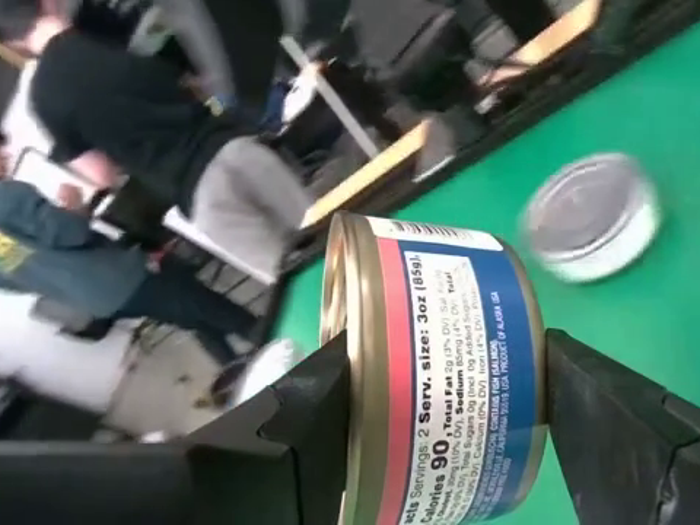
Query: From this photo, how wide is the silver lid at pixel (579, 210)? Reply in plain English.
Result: A gripper closing on the silver lid at pixel (579, 210) needs an opening of about 0.083 meters.
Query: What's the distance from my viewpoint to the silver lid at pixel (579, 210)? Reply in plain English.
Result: In camera coordinates, the silver lid at pixel (579, 210) has a depth of 0.311 meters.
